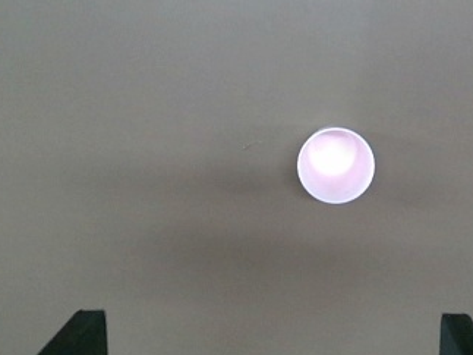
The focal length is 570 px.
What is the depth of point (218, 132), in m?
0.642
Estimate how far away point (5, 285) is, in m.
0.649
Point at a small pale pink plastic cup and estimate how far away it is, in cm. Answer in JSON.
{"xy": [334, 157], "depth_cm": 63.8}
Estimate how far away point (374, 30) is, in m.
0.637
